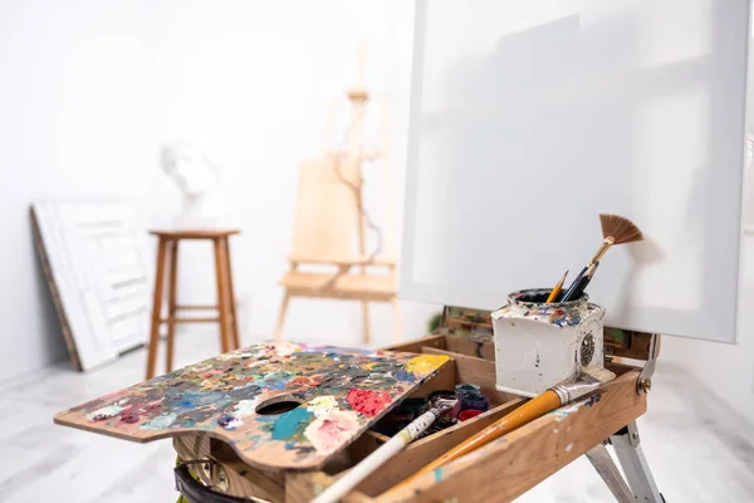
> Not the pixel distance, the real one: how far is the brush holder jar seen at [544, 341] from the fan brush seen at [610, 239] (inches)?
The 3D distance between the brush holder jar seen at [544, 341] and the fan brush seen at [610, 239] comes to 4.9 inches.
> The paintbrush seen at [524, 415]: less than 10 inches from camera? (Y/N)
N.
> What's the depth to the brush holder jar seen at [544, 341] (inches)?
The camera is separated from the brush holder jar seen at [544, 341] by 32.3 inches.
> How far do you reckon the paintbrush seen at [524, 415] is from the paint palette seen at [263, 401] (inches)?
Taking depth into account, the paintbrush seen at [524, 415] and the paint palette seen at [263, 401] are 9.0 inches apart.
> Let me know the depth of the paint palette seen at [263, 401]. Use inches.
In camera coordinates, the paint palette seen at [263, 401] has a depth of 30.0 inches.
